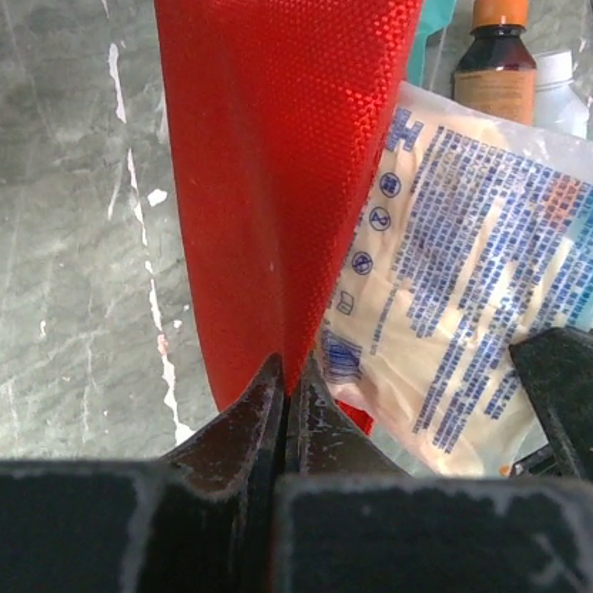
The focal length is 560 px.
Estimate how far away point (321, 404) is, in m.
0.107
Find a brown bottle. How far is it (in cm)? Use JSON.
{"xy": [495, 76], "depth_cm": 29.7}
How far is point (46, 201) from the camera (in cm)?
22.4
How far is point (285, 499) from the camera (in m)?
0.033
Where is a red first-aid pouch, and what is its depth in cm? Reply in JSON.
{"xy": [285, 47], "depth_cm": 9.8}
